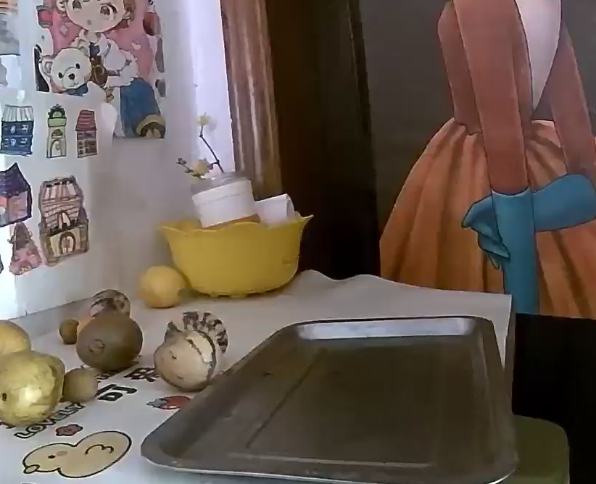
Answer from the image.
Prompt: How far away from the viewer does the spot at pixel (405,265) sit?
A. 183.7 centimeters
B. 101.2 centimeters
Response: B

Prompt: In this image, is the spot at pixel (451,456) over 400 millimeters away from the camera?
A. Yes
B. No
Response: B

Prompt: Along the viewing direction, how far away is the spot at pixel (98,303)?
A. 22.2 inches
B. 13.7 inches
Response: A

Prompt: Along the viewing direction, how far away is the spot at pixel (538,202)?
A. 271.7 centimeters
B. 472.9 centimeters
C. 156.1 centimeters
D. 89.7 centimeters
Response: D

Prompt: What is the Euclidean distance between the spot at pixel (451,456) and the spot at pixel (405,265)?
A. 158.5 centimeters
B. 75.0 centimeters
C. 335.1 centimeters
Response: B

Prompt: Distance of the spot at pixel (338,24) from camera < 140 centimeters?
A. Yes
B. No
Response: A

